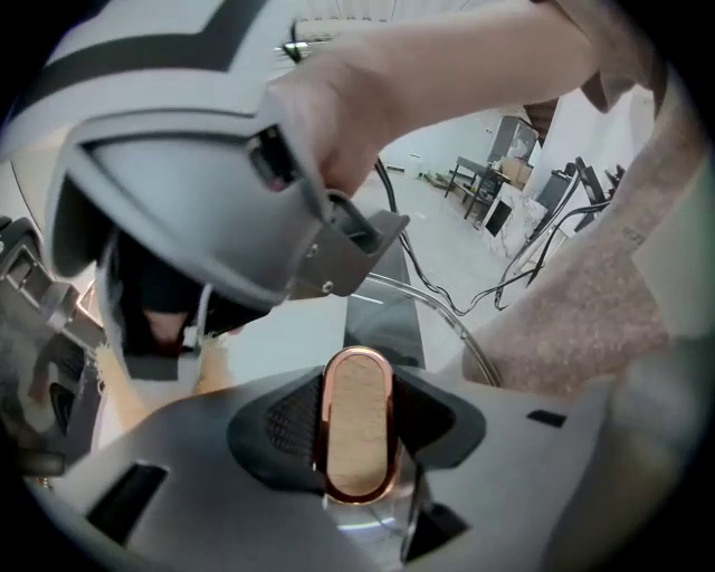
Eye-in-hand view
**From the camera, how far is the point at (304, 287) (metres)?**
That's 0.092 m.

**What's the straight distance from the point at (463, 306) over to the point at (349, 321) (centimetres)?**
About 138.3 cm.

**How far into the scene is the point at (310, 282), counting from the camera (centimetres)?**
The depth is 9.0 cm.

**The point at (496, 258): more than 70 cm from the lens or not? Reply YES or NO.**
YES.

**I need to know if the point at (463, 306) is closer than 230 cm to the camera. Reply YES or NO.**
YES.

